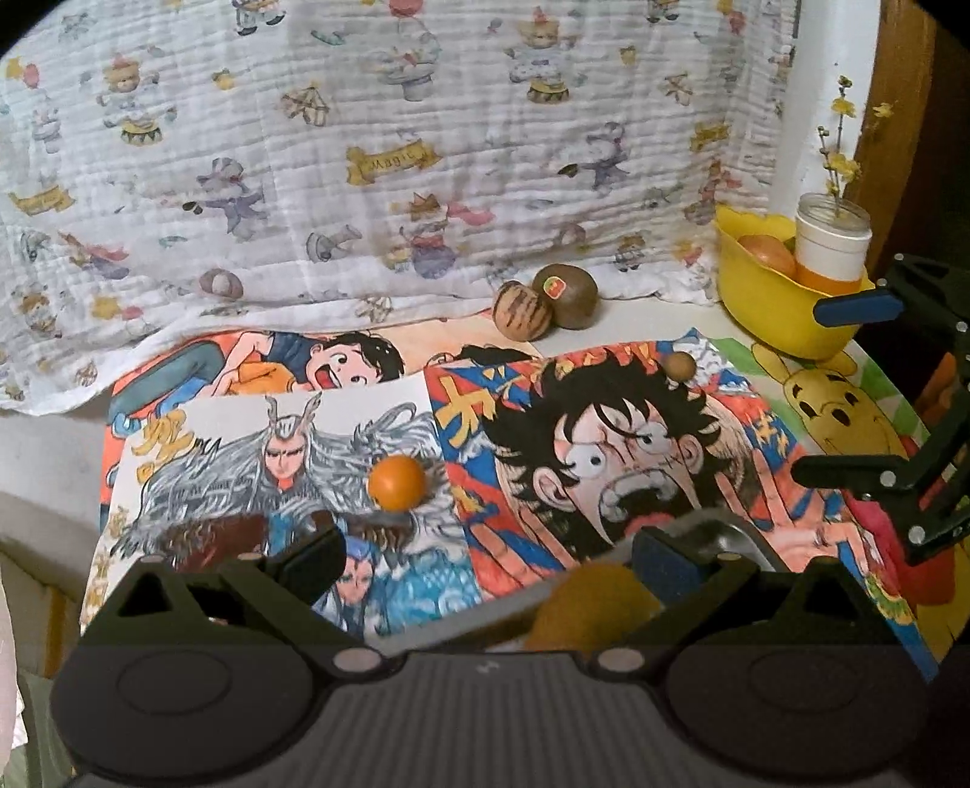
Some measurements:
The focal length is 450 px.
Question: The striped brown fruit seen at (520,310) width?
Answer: Around 2 in, I'd say.

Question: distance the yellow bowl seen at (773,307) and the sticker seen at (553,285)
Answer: Looks like 9 in.

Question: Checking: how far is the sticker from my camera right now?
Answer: Approximately 15 in.

